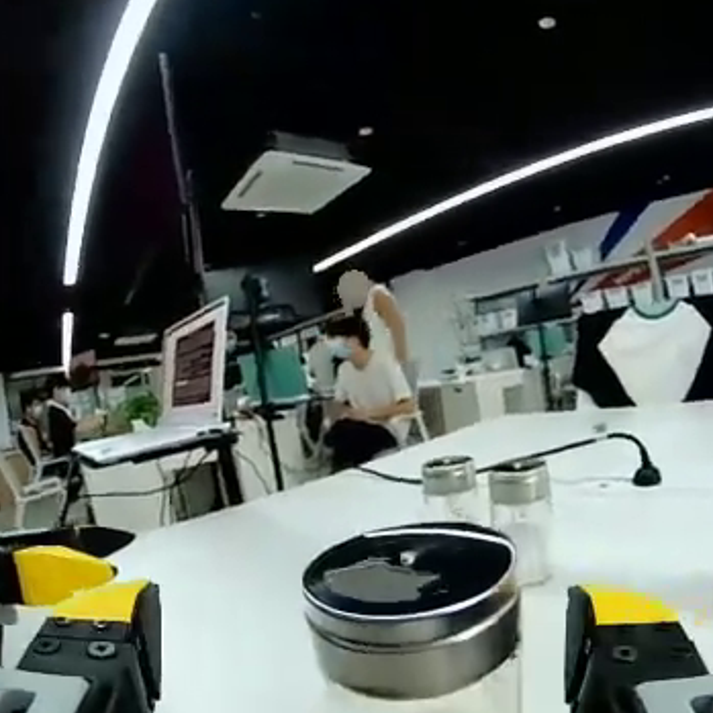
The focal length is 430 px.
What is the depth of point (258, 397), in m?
2.079
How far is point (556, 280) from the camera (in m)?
4.693
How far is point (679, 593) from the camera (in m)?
0.204
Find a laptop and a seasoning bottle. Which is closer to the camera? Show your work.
Laptop: at (197, 340), depth ≈ 85.5 cm
Seasoning bottle: at (452, 499), depth ≈ 32.7 cm
Compare the depths: 32.7 < 85.5
Answer: seasoning bottle
